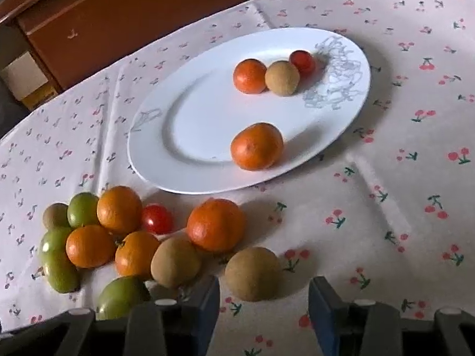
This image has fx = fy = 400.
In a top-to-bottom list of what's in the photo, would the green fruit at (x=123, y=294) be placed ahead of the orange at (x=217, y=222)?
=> no
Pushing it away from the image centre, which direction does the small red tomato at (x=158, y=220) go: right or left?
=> left
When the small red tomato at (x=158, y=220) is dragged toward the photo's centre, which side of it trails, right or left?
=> left
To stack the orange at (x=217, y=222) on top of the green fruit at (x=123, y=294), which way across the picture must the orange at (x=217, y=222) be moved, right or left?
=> left
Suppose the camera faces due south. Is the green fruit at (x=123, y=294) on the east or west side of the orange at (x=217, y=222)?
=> east
